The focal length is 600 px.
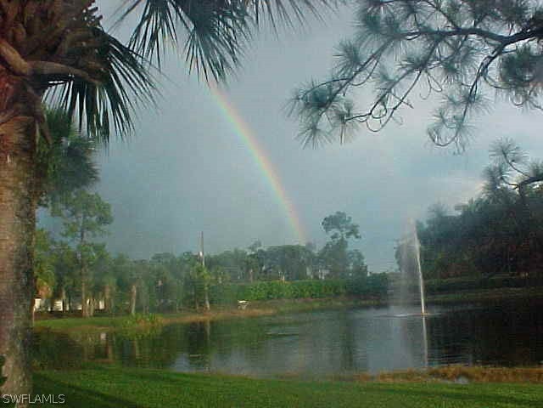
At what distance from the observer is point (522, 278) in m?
4.34

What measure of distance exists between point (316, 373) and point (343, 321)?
14583 mm

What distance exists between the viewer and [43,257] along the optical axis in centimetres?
3167

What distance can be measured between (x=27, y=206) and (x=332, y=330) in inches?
756

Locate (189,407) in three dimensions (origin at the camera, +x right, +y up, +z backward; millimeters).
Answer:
(-911, -2261, -6637)

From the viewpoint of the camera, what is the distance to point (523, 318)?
2028 cm

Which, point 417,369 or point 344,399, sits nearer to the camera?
point 344,399

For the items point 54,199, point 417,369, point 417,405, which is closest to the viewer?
point 417,405

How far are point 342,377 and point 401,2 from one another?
310 inches

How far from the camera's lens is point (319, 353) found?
15.1 m

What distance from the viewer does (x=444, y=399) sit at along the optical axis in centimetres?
693

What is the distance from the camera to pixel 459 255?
4250 mm

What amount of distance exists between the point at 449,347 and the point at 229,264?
1756 inches

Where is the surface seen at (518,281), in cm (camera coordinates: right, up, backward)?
(190, -60, -458)

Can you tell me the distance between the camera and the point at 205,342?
1997cm

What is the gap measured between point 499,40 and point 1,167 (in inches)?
127

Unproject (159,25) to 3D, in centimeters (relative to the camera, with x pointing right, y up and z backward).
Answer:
(-71, 114, -382)

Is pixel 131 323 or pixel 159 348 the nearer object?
pixel 159 348

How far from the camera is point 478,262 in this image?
13.6 feet

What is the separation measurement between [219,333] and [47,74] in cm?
2134

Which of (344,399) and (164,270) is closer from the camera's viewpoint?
(344,399)

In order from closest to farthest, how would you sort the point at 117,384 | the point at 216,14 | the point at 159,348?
the point at 216,14, the point at 117,384, the point at 159,348

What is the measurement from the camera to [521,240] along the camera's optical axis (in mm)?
4020
